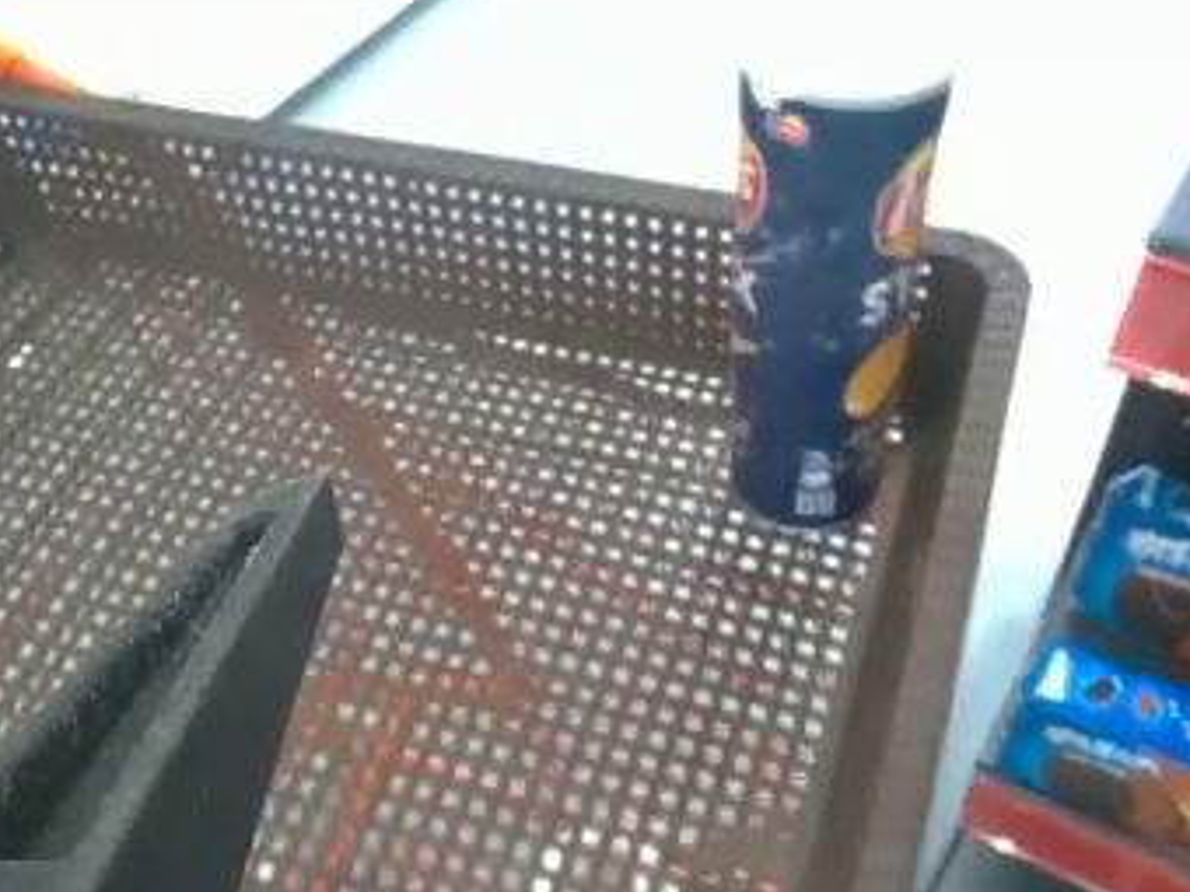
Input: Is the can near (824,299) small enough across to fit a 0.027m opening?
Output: No.
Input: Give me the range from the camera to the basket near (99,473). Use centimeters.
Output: 51.5cm.
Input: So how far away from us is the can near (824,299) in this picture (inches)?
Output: 14.9in.
